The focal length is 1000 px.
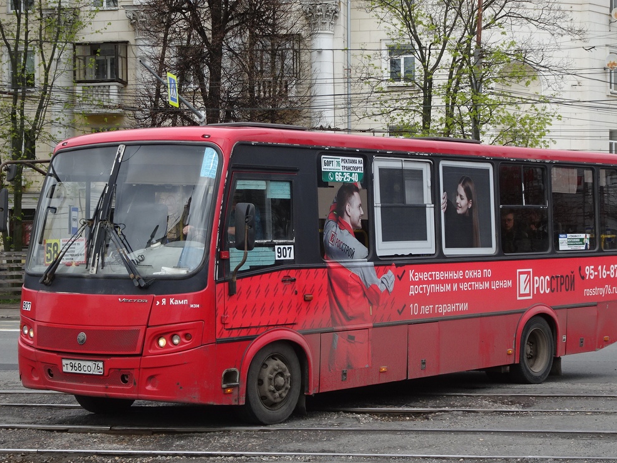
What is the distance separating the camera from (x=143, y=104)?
33.6 metres

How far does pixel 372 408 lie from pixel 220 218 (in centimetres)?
301

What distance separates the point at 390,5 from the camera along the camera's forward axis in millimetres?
31761

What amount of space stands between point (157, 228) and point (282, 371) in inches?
73.4

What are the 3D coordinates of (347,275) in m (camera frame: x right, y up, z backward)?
(0.41, -0.46, -10.26)

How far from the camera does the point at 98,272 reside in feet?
29.6

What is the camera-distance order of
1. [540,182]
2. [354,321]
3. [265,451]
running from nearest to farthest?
1. [265,451]
2. [354,321]
3. [540,182]

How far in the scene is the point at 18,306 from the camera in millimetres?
32718

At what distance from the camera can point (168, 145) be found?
9213mm

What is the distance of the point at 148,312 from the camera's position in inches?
343

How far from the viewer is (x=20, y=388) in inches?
483

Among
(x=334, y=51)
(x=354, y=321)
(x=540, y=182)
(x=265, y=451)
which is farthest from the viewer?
(x=334, y=51)

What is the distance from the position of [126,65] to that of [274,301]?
32496mm

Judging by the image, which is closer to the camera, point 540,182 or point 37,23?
point 540,182

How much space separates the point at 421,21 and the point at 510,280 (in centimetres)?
2044

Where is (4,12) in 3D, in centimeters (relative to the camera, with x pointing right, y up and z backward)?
(-1243, 897, -4083)

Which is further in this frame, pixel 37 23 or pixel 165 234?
pixel 37 23

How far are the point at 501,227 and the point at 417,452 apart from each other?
486cm

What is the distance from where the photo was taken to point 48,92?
123 feet

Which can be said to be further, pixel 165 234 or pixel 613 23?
pixel 613 23

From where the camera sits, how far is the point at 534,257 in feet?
42.2

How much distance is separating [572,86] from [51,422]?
108 feet

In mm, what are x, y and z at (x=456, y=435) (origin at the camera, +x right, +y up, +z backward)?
(1335, -1831, -8965)
